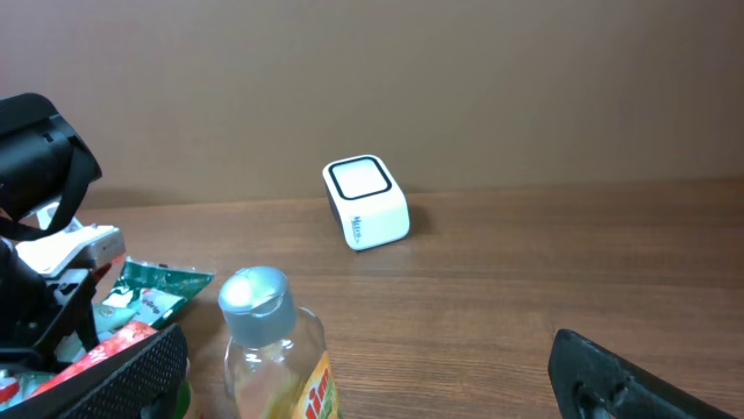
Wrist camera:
I want to know how far the green packet near x=156, y=286 is from the camera. I need it in m. Answer: 0.392m
Moving forward 0.09m along where it's aimed, does the hand stay short of the bottle near x=280, y=384? Write 1 for yes and 0 for no. Answer: 0
For the bottle near x=280, y=384, what's the left/right correction for the gripper? I need it in m. Answer: 0.041m left
My fingers vs the green packet near x=156, y=286: how far apart, left to right? I need it in m. Answer: 0.223m left
Identify whether the end effector should move up or down in the wrist image to point at the bottle near x=280, y=384. Answer: down
